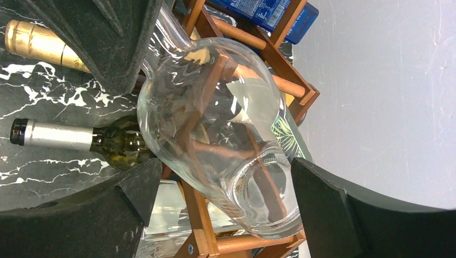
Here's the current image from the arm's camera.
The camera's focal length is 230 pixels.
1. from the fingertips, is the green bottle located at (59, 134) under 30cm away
yes
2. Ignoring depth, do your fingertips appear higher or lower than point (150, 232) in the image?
higher
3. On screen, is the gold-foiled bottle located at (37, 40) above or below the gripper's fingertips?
above
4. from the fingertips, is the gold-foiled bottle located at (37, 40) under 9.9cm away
no
